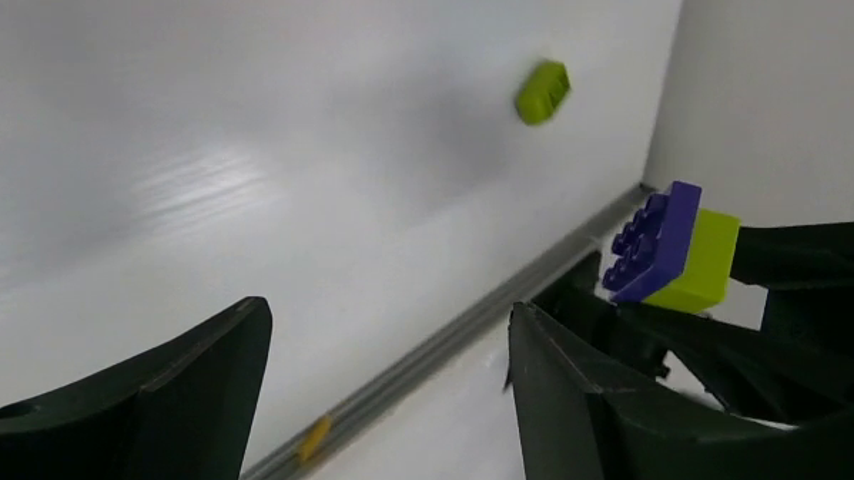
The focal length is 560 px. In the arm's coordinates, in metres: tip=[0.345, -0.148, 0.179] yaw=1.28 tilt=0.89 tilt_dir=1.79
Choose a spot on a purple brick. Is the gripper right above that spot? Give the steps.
Purple brick: pixel (650, 245)
Spot straight below the gripper: (120, 166)
Offset right in the picture ≈ 0.099 m
Offset up in the picture ≈ -0.005 m
Picture right, in the arm's axes = (cos(yaw), sin(yaw)) = (cos(1.28), sin(1.28)) = (0.287, 0.958)
Picture up, in the arm's axes = (-sin(yaw), cos(yaw)) = (-0.958, 0.287)
Move = offset right · picture right + offset up · picture up = 0.099 · (0.287, 0.958) + (-0.005) · (-0.958, 0.287) = (0.033, 0.093) m
Goal = tip + move = (0.345, -0.148) + (0.033, 0.093) = (0.378, -0.055) m
Distance to move = √(0.033² + 0.093²) = 0.099 m
Lined up (within 0.02 m)? 0.099 ≥ 0.02, so no
